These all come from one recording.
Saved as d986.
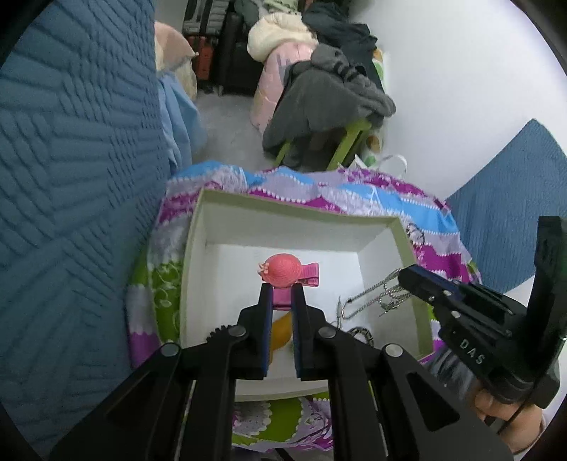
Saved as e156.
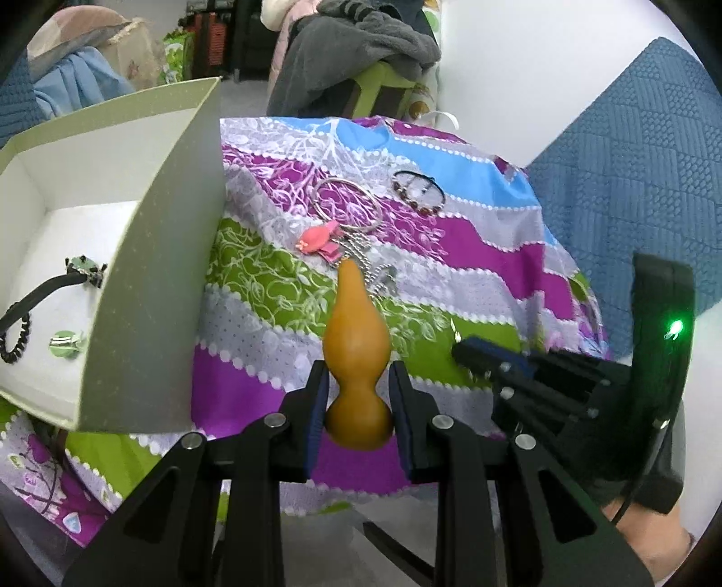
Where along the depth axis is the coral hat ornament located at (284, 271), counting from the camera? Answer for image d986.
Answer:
0.123 m
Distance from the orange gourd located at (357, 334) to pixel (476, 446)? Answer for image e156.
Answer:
0.061 m
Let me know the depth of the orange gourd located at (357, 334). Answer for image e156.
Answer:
0.107 m
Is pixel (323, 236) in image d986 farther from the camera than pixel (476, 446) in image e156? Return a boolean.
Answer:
true
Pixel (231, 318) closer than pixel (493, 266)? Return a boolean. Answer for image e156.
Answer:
true
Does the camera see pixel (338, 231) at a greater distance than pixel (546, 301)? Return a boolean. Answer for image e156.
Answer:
false
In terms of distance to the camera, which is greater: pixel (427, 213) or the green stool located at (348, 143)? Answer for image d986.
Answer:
the green stool located at (348, 143)
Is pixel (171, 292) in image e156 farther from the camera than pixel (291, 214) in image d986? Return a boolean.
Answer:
false
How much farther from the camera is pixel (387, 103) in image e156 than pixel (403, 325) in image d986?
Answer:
0.385 m
